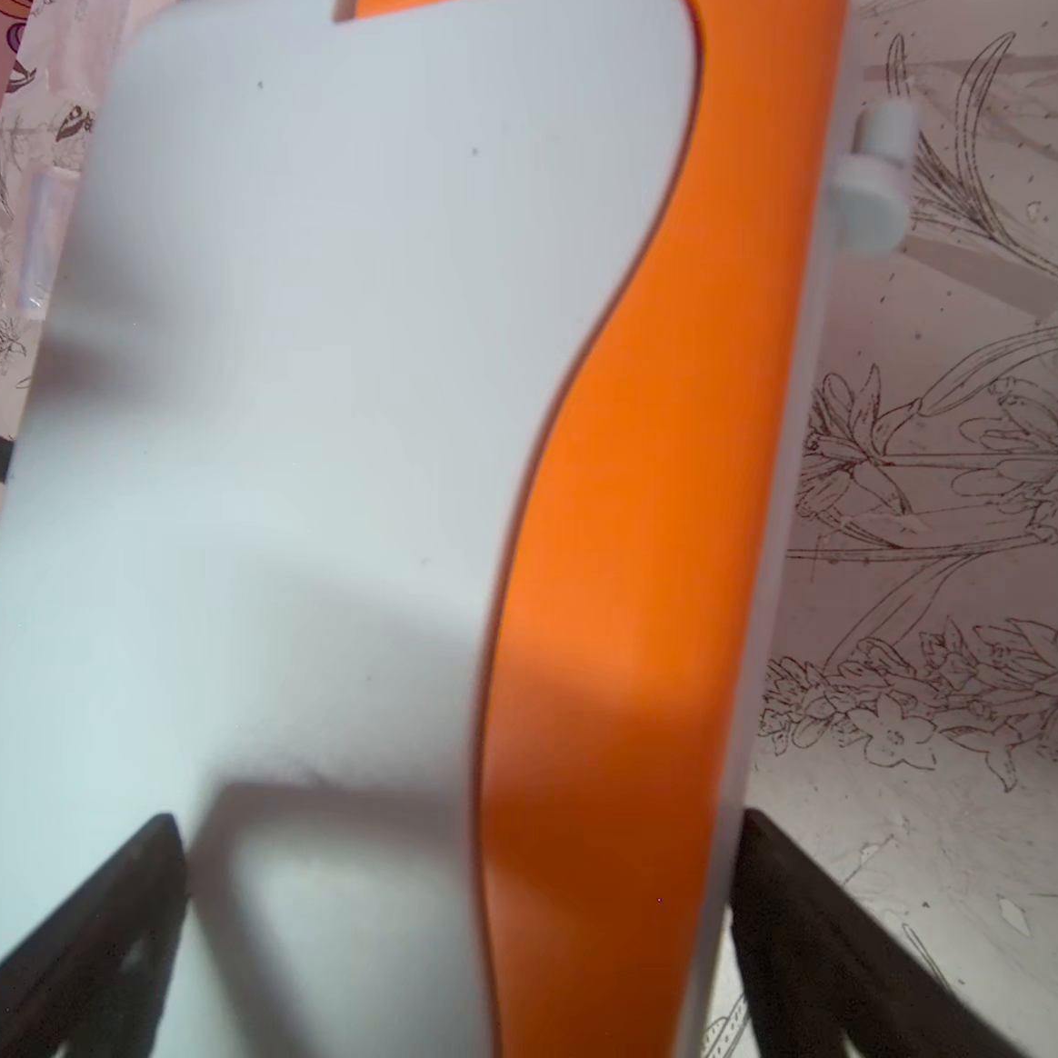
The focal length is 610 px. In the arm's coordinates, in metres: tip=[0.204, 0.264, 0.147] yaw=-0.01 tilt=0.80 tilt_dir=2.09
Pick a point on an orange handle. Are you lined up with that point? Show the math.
Orange handle: at (651, 441)
Going straight down, the gripper lands at: (455, 852)
Error right in the image ≈ 0.035 m
Error up in the image ≈ 0.052 m
Image right, in the arm's axes = (cos(yaw), sin(yaw)) = (cos(-0.01), sin(-0.01)) = (1.000, -0.010)
Image up, in the arm's axes = (-sin(yaw), cos(yaw)) = (0.010, 1.000)
Move = error right × image right + error up × image up = 0.035 × (1.000, -0.010) + 0.052 × (0.010, 1.000) = (0.036, 0.052) m
New position = tip + move = (0.204, 0.264) + (0.036, 0.052) = (0.240, 0.316) m
Distance to move = √(0.036² + 0.052²) = 0.063 m
Lined up (within 0.02 m)? 0.063 ≥ 0.02, so no
